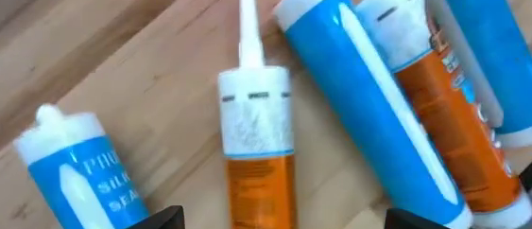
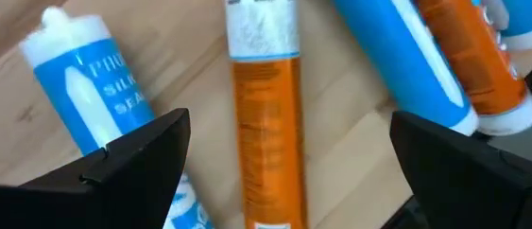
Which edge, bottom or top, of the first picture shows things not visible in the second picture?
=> top
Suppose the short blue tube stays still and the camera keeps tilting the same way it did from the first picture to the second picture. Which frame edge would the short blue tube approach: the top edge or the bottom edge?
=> the top edge
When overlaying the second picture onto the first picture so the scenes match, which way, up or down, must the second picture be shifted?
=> down
